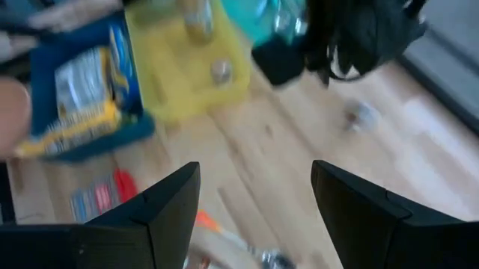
The Euclidean distance from the gripper fingertips to the tin at <98, 196> is 0.346m.
